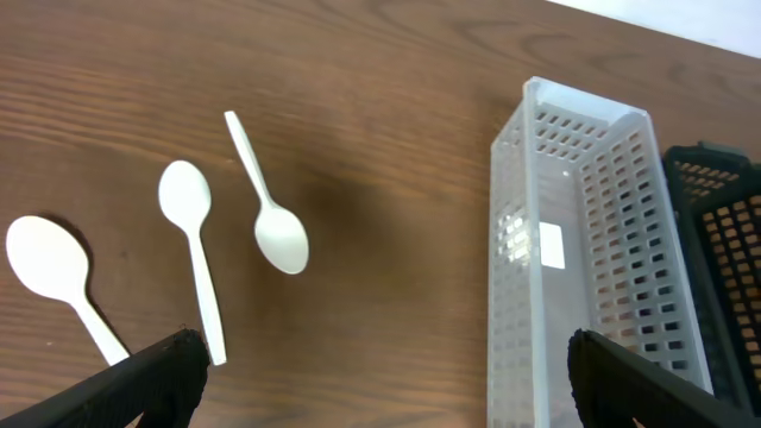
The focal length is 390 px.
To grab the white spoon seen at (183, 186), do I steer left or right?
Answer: left
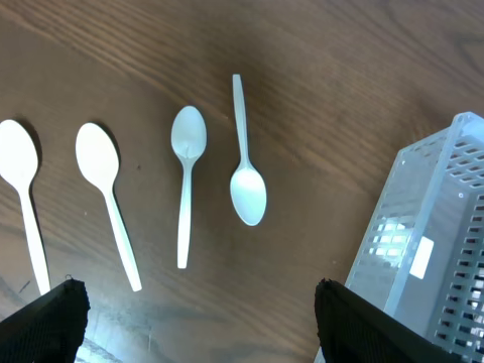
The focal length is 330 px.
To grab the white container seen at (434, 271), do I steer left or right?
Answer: right
